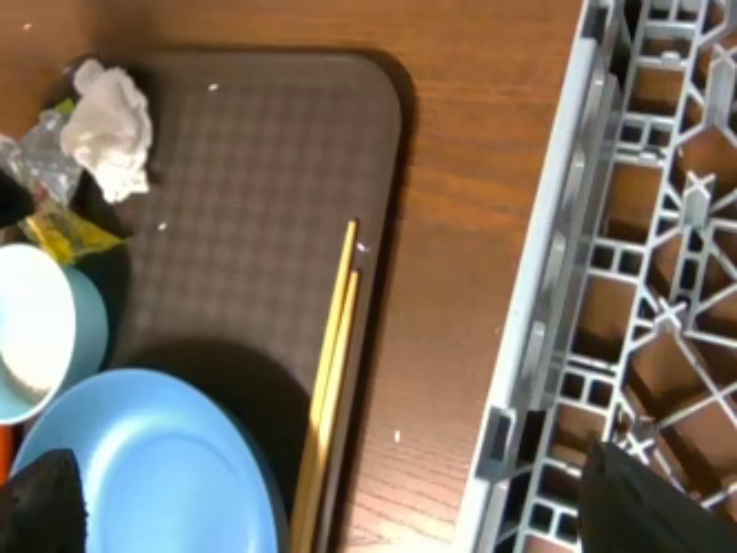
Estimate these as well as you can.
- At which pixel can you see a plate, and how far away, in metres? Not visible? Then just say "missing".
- (x=136, y=511), 0.469 meters
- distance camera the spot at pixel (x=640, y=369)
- 0.366 meters
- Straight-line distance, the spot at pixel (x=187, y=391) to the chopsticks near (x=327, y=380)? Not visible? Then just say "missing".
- 0.082 meters
